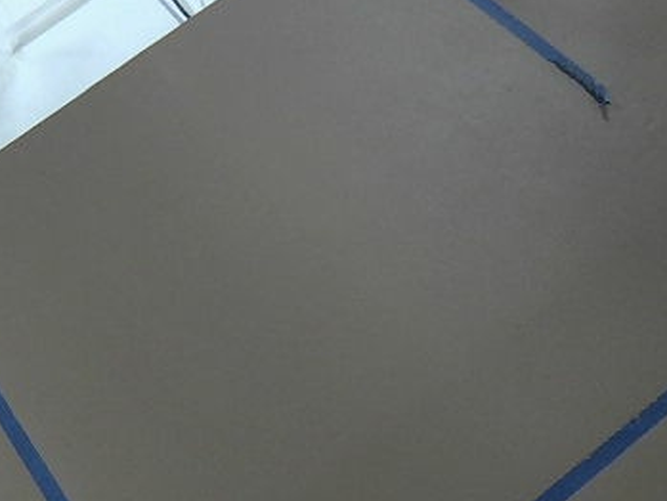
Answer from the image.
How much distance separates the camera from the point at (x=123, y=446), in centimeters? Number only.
48.8
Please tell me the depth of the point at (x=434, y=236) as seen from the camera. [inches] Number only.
21.0
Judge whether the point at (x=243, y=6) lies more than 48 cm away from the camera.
yes
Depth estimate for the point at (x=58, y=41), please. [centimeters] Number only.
78.9
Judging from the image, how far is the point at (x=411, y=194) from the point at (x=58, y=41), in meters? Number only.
0.405
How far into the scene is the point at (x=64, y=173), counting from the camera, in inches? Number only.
23.0
